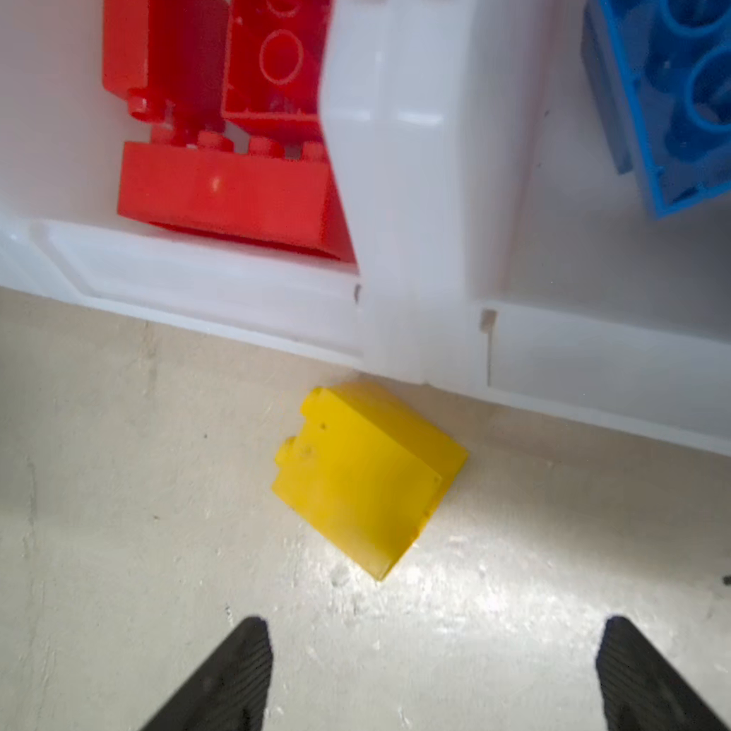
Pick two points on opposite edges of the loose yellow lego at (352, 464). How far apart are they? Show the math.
Real size ~ 4.0 cm
Opposite edges: (301, 427), (429, 520)
Size in the image = sqrt((429 - 301)**2 + (520 - 427)**2) = 158 px
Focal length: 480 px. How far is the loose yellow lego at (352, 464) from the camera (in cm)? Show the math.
Distance = focal length * real size / size in the image = 480 * 4.0 / 158 = 12.2 cm
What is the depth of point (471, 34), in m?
0.064
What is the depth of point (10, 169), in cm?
11.9
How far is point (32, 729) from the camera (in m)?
0.206
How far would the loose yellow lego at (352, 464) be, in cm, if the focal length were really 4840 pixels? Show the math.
Distance = focal length * real size / size in the image = 4840 * 4.0 / 158 = 122.5 cm
